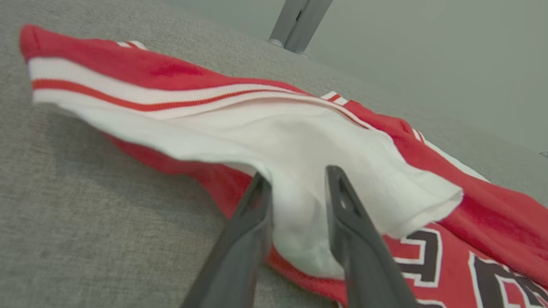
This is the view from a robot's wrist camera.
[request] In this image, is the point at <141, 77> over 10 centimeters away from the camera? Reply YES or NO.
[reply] YES
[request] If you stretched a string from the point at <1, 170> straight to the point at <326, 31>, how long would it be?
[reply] 55.5 centimeters
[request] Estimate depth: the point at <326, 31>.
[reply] 56.3 centimeters
